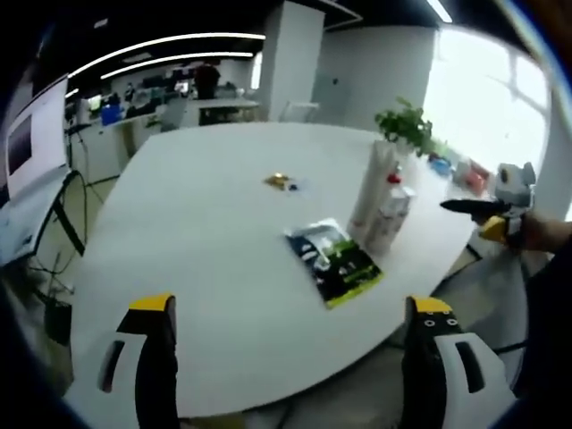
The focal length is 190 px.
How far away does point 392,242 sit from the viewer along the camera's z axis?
14.08 inches

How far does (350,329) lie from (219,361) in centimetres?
17.1

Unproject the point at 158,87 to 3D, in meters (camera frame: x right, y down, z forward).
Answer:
(-3.315, -3.189, 3.095)

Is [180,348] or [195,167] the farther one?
[195,167]

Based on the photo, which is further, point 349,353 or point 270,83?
point 270,83

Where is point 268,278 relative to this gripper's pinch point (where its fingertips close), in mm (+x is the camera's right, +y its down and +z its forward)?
(-29, 43, 140)

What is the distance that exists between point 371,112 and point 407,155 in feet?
6.77

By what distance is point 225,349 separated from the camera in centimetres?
17.2

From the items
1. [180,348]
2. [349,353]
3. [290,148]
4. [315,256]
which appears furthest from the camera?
[290,148]

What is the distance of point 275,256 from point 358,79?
335.0cm

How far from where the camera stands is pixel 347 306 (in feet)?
0.79

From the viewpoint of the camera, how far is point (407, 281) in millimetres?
276

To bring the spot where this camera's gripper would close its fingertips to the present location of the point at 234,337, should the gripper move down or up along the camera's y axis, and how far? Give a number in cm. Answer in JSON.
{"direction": "down", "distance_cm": 9.9}

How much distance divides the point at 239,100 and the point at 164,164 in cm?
265.0

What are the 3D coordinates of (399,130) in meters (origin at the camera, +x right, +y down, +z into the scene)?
(0.582, -0.444, 0.827)

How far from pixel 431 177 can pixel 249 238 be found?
0.97 m

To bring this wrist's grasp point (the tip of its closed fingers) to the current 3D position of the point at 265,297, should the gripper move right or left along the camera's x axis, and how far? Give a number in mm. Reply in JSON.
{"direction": "left", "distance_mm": 31}

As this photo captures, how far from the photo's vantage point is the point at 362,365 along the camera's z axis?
0.563 ft

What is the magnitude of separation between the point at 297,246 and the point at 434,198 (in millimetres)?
618

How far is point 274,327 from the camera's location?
206mm

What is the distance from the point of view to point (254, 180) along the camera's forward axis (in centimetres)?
48.6

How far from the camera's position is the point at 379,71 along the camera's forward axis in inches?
81.57

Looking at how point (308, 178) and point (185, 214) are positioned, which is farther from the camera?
point (308, 178)

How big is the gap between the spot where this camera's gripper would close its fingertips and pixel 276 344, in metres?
0.12

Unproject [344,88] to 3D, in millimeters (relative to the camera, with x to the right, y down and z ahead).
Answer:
(957, -2207, 2736)

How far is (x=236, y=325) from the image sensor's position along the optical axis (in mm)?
200

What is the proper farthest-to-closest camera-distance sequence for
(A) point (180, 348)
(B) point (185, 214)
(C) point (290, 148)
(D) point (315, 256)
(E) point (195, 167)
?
1. (C) point (290, 148)
2. (E) point (195, 167)
3. (B) point (185, 214)
4. (D) point (315, 256)
5. (A) point (180, 348)
